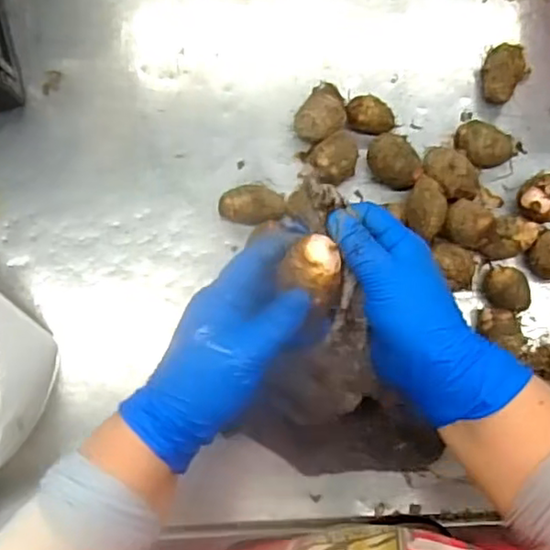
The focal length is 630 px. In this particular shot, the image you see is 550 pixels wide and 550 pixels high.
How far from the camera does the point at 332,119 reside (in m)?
0.542

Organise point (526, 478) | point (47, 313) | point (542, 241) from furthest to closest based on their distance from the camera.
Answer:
point (47, 313)
point (542, 241)
point (526, 478)

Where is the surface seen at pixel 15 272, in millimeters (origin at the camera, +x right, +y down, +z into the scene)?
(-223, -1, 569)

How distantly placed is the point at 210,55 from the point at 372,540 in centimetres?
43.9

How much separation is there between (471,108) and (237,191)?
231 mm

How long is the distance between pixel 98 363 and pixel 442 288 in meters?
0.319

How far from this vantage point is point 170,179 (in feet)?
1.859

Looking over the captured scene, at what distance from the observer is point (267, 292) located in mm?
375

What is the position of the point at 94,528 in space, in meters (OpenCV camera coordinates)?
(-0.095, 0.134, 0.339)

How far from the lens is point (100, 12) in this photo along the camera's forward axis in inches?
23.60

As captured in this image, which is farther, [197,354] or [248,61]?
[248,61]

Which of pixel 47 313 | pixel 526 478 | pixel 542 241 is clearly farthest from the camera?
pixel 47 313

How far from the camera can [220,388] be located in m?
0.357

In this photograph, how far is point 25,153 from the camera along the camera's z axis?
0.583 metres

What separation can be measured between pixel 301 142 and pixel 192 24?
0.490 feet

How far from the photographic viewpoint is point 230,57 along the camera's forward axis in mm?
583

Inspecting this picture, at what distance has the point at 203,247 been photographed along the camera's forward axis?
1.829 ft

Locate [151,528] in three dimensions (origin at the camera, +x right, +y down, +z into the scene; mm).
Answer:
(-69, 144, 360)

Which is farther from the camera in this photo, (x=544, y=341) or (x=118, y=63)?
(x=118, y=63)

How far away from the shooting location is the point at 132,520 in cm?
35.3

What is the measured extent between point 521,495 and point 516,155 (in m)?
0.324

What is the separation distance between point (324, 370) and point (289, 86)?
0.928ft

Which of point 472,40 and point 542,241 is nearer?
point 542,241
